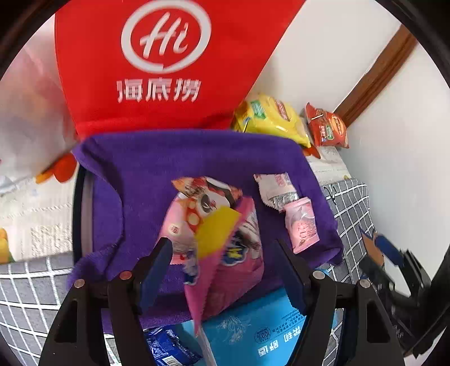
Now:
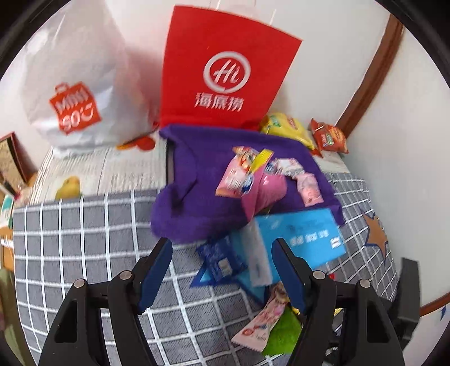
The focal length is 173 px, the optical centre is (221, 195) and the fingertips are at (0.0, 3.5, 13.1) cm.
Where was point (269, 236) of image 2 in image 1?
[225, 355]
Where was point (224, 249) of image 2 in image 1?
[168, 345]
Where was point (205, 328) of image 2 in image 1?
out of view
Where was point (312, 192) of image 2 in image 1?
[306, 231]
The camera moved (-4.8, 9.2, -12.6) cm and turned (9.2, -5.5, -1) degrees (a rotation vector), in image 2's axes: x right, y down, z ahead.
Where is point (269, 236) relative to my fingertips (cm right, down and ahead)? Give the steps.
In image 1: (225, 355)
Lens distortion: too large to triangulate
Depth: about 20.0 cm
Right of the camera: about 5.8 cm
Down from the camera: about 4.9 cm
From the fingertips = (right, down, depth) - fingertips = (5.8, 4.9, 20.0) - (0.0, 3.5, 13.1) = (5.8, 1.4, 6.9) cm
Would the fingertips close on that exact spot? no
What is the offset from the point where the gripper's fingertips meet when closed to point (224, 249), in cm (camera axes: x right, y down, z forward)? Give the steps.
In image 1: (168, 345)
Lens distortion: too large to triangulate
Depth: about 21.8 cm
Right of the camera: about 0.3 cm
Down from the camera: about 7.0 cm
From the fingertips = (right, down, depth) - fingertips = (0.3, 7.0, 21.8) - (0.0, 3.5, 13.1) = (0.3, 3.5, 8.7) cm
Would the fingertips close on that exact spot? no
